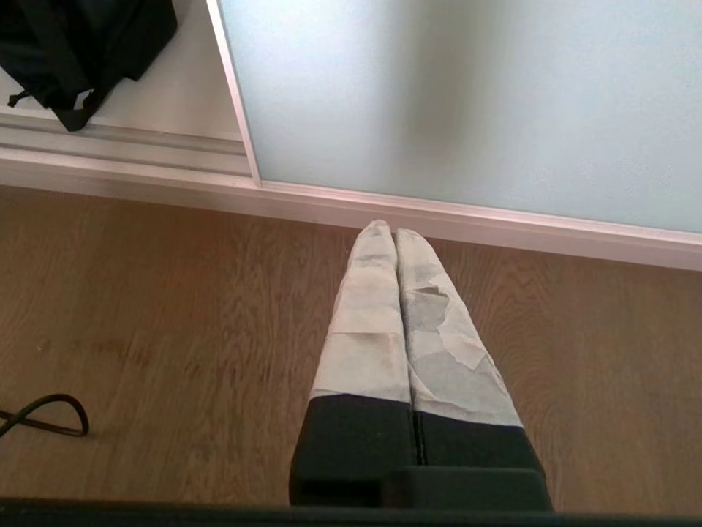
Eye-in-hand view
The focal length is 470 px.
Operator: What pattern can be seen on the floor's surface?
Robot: The floor has a brown wood-grain pattern.
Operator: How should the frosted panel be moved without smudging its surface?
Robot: Slide it by its frame edge.
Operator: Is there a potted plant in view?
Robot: No, there isn't.
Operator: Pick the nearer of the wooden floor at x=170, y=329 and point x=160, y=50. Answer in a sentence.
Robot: Comparing the wooden floor at x=170, y=329 with point x=160, y=50, the nearer to the camera is the wooden floor at x=170, y=329.
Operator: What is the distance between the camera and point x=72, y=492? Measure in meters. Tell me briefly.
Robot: Along the camera's viewing axis, point x=72, y=492 is 0.61 metres out.
